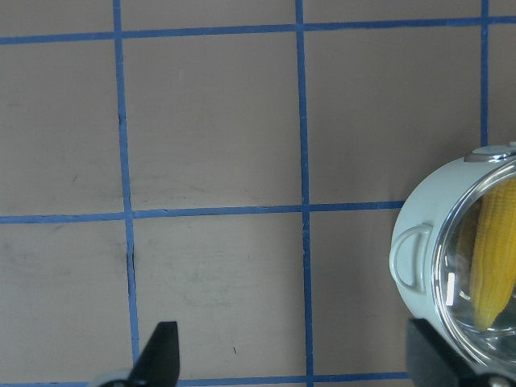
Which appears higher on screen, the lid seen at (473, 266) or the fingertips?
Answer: the lid seen at (473, 266)
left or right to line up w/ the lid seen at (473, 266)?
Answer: right
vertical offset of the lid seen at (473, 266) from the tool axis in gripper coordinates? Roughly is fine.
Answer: down 0.06 meters
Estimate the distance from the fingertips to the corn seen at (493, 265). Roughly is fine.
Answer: 0.37 meters
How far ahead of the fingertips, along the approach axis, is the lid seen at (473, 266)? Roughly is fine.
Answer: 0.28 meters
